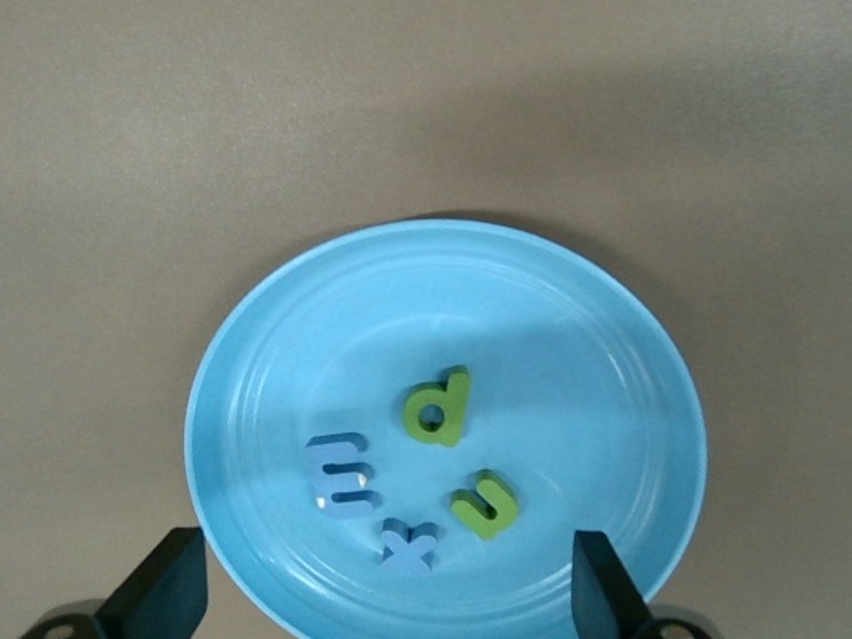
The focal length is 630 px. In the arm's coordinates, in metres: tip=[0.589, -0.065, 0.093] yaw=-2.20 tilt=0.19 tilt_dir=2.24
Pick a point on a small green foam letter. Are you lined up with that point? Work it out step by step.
Small green foam letter: at (434, 407)
Spot straight below the gripper: (413, 427)
Gap right in the picture ≈ 0.008 m
Gap up in the picture ≈ 0.006 m
Picture right, in the arm's axes = (cos(yaw), sin(yaw)) = (cos(-2.20), sin(-2.20)) = (-0.589, -0.808)
Picture up, in the arm's axes = (-sin(yaw), cos(yaw)) = (0.808, -0.589)
Move = gap right × picture right + gap up × picture up = 0.008 × (-0.589, -0.808) + 0.006 × (0.808, -0.589) = (0.000, -0.010) m
Goal = tip + move = (0.589, -0.065) + (0.000, -0.010) = (0.589, -0.075) m
Distance to move = √(0.000² + (-0.010)²) = 0.010 m
Lined up (within 0.02 m)? 0.010 < 0.02, so yes
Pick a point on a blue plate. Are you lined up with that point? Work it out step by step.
Blue plate: at (581, 412)
Spot straight below the gripper: (413, 427)
Gap right in the picture ≈ 0.066 m
Gap up in the picture ≈ 0.004 m
Picture right, in the arm's axes = (cos(yaw), sin(yaw)) = (cos(-2.20), sin(-2.20)) = (-0.589, -0.808)
Picture up, in the arm's axes = (-sin(yaw), cos(yaw)) = (0.808, -0.589)
Move = gap right × picture right + gap up × picture up = 0.066 × (-0.589, -0.808) + 0.004 × (0.808, -0.589) = (-0.036, -0.056) m
Goal = tip + move = (0.589, -0.065) + (-0.036, -0.056) = (0.553, -0.121) m
Distance to move = √((-0.036)² + (-0.056)²) = 0.067 m
Lined up (within 0.02 m)? 0.067 ≥ 0.02, so no
